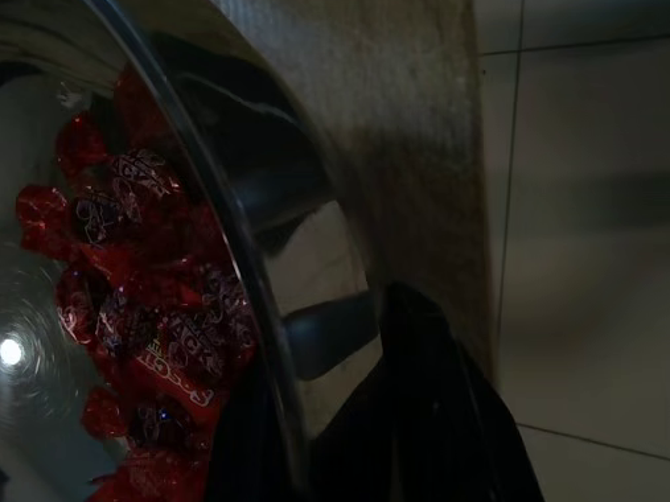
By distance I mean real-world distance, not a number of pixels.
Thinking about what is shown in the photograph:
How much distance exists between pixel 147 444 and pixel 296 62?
12.0 centimetres

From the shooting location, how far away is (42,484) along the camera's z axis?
0.577ft

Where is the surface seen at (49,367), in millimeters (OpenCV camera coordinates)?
(-93, 38, 173)

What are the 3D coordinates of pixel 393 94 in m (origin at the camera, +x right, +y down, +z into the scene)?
(0.016, -0.043, 0.150)

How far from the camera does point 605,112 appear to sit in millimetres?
841

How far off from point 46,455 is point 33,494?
0.015 m

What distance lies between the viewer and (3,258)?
0.556 ft

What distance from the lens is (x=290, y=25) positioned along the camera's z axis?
0.156 meters

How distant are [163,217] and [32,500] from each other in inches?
4.40

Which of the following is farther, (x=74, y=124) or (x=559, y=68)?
(x=559, y=68)

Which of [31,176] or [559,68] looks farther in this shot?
[559,68]

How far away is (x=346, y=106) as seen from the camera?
6.01 inches

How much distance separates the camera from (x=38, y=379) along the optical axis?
0.175 m

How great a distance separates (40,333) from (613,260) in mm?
845

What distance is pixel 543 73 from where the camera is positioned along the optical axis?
0.850 metres

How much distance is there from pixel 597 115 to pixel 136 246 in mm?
861

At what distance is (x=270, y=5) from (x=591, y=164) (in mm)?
813

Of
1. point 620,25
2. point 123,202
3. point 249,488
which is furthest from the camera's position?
point 620,25

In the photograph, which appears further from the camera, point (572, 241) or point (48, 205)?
point (572, 241)

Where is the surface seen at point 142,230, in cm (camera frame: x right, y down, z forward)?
(-5.3, -0.6, 14.7)

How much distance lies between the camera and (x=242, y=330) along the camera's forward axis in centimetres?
14.0

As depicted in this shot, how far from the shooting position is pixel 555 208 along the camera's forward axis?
2.807 ft

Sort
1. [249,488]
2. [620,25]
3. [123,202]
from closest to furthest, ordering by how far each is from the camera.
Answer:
[249,488]
[123,202]
[620,25]
